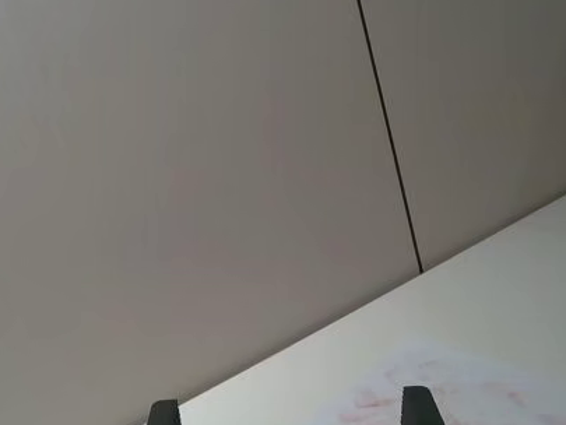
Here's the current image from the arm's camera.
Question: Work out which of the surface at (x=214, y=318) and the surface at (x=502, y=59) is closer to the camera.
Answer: surface at (x=214, y=318)

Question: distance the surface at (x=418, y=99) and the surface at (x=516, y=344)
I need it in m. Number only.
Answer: 0.292

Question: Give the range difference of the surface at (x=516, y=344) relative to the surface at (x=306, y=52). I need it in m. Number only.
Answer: -0.074

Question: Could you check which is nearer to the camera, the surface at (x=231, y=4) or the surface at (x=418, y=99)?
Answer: surface at (x=231, y=4)

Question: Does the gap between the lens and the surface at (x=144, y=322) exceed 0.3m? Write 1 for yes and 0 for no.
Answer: 1

